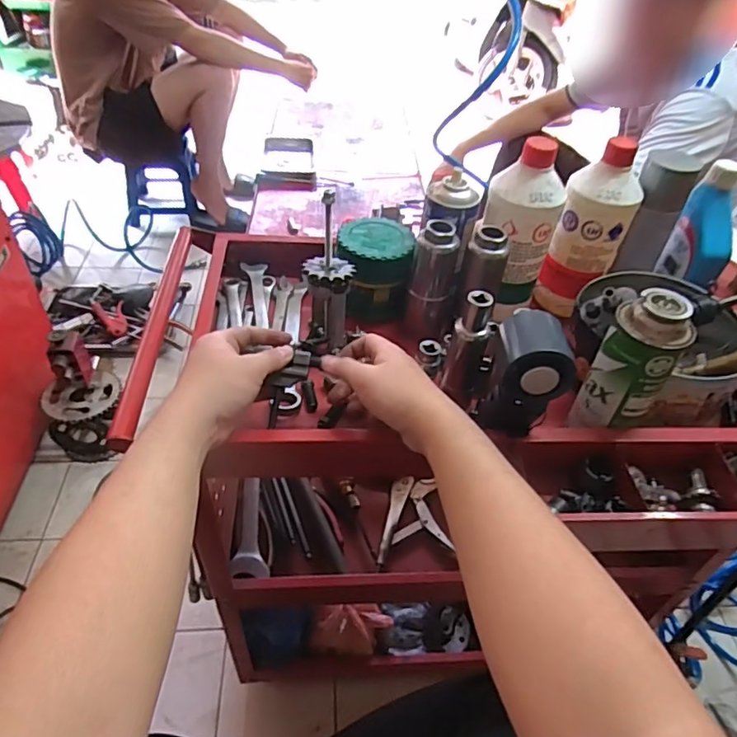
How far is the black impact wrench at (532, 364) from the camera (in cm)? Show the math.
Edge pixels: (546, 312), (514, 437)
True size parallel to the image plane: about 11.6 cm
Size in pixels = sqrt((546 - 514)^2 + (437 - 312)^2) = 129 px
Focal length: about 560 px
Distance from the camera = focal length * true size / size in pixels = 560 * 11.6 / 129 = 50.4 cm
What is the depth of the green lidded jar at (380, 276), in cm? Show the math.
Edge pixels: (376, 217), (376, 322)
True size parallel to the image plane: about 13.5 cm
Size in pixels = 322 - 217 = 105 px
Distance from the camera = focal length * true size / size in pixels = 560 * 13.5 / 105 = 72.0 cm
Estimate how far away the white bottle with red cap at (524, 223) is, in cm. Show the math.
Edge pixels: (543, 135), (495, 321)
True size parallel to the image plane: about 23.7 cm
Size in pixels = sqrt((543 - 495)^2 + (321 - 135)^2) = 192 px
Distance from the camera = focal length * true size / size in pixels = 560 * 23.7 / 192 = 69.1 cm
